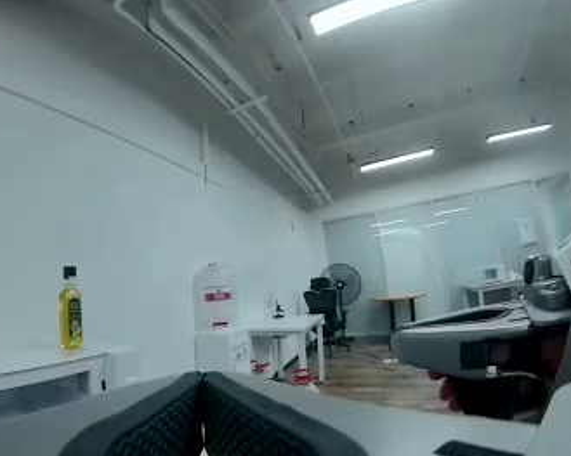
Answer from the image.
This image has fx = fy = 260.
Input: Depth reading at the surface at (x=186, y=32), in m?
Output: 1.40 m
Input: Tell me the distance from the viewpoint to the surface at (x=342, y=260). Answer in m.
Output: 5.38 m
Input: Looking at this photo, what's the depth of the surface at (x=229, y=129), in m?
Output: 3.01 m
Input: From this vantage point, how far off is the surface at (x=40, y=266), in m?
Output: 0.77 m
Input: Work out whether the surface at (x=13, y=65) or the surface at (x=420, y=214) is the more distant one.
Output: The surface at (x=420, y=214)
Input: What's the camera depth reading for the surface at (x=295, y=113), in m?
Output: 3.94 m
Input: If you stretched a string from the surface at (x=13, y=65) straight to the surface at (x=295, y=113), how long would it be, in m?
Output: 3.63 m
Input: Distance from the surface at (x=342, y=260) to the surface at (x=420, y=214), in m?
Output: 1.75 m
